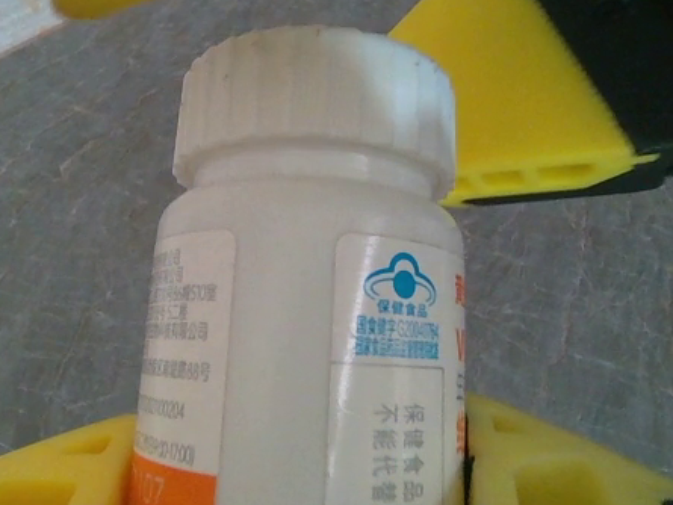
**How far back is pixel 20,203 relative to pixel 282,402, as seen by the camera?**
Just about 30.7 centimeters.

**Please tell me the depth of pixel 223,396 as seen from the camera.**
Looks like 6.4 centimeters.

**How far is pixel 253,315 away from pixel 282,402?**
Around 1.0 centimeters.

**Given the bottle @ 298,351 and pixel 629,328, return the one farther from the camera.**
My answer is pixel 629,328.

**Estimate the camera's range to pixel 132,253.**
Around 35.0 centimeters.

